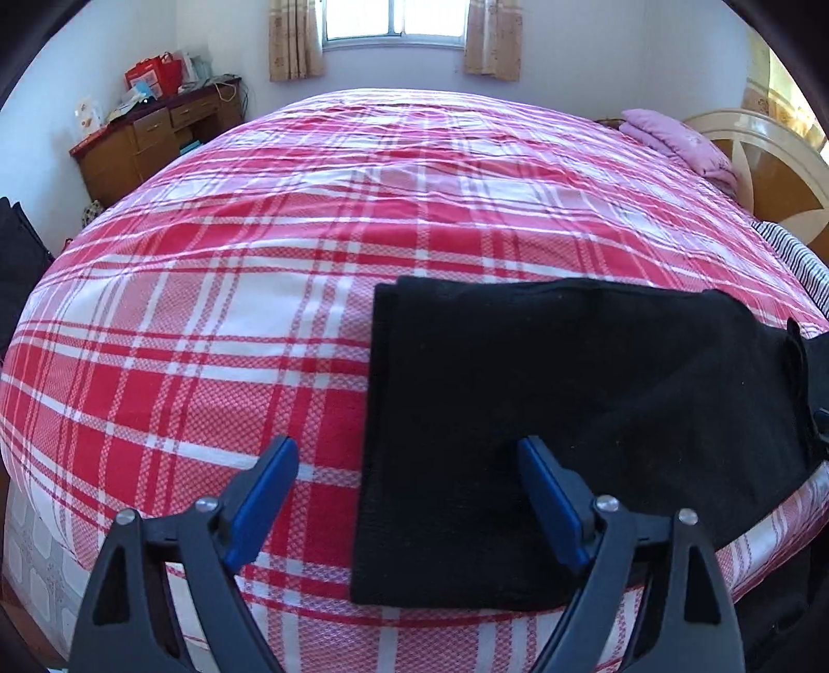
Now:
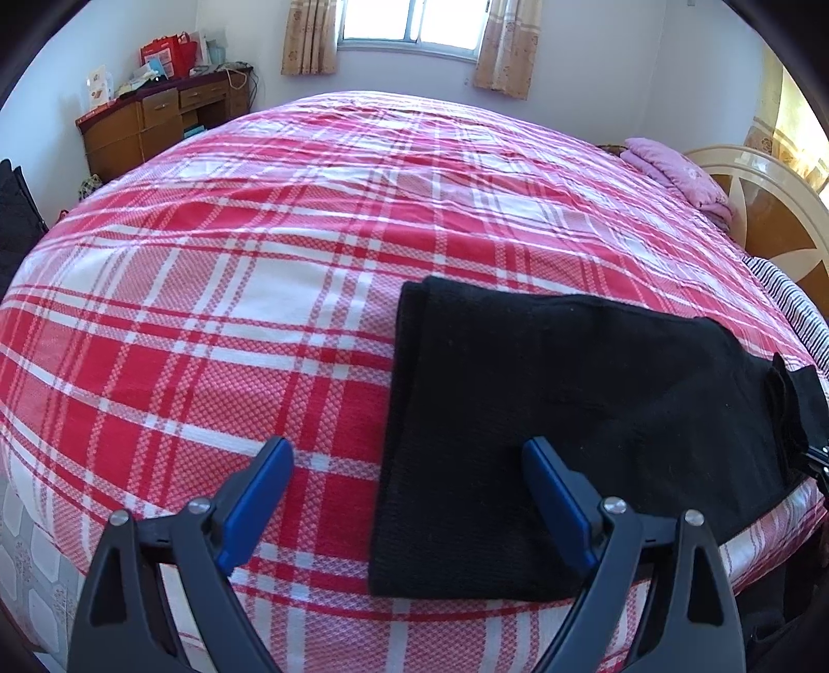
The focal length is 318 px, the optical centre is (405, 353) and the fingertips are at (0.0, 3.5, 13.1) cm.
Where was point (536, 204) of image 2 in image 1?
[527, 186]
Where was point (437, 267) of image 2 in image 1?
[419, 263]
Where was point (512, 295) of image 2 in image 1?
[495, 286]
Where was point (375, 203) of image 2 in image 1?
[358, 203]
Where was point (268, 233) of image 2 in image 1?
[249, 248]
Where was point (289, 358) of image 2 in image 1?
[273, 371]
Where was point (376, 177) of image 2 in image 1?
[359, 177]
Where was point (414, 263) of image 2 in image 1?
[395, 262]
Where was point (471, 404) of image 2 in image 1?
[446, 405]
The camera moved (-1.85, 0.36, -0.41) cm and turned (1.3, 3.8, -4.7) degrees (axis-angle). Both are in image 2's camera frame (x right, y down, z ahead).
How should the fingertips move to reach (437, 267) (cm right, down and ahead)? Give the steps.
Same point in image 1: (419, 263)
Lens distortion: small
Corrected for the turn = (419, 263) rotated by (-1.3, -3.8, 4.7) degrees = (405, 271)
Shift in x = 405 − 437 = -32 px
Pixels from centre = 405 − 405 = 0 px
Depth = (focal length × move right − pixels from centre × move ahead) / shift = (318 × (-1.85) − 0 × (-0.41)) / (-32) = (-588.3 − 0) / (-32) = -588.3 / (-32) = 18.4 cm
Right of the camera = (x − centre x) × depth / focal length = (437 − 405) × 18.4 / 318 = 1.9 cm
Down from the camera = (y − centre y) × depth / focal length = (267 − 353) × 18.4 / 318 = -5.0 cm
From the fingertips = (right, down, depth) − fingertips = (1.9, -5.0, 18.4) − (0.0, 3.5, 13.1) = (1.9, -8.5, 5.3) cm
Between the fingers? no
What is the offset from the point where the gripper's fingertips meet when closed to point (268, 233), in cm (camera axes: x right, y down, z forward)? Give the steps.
Same point in image 1: (249, 248)
Lens distortion: too large to triangulate
Depth ≈ 17.0 cm
Right of the camera ≈ -8.3 cm
Down from the camera ≈ -7.2 cm
From the fingertips = (right, down, depth) − fingertips = (-8.3, -7.2, 17.0) − (0.0, 3.5, 13.1) = (-8.3, -10.7, 3.9) cm
Between the fingers? no
